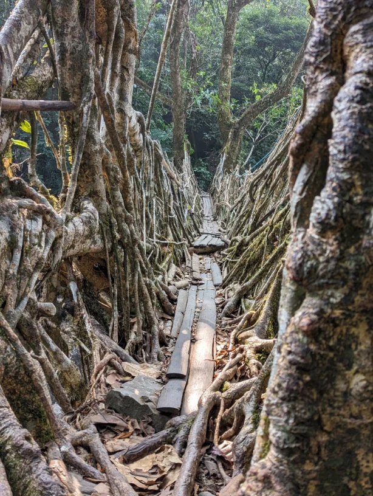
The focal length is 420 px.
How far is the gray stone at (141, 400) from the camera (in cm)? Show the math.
Opposite edges: (110, 390), (169, 419)
Actual span ≈ 28.4 cm
Span in pixels = √((169 - 110)² + (419 - 390)²) = 66 px
Depth = focal length · actual span / span in pixels = 420 · 28.4 / 66 = 180.7 cm
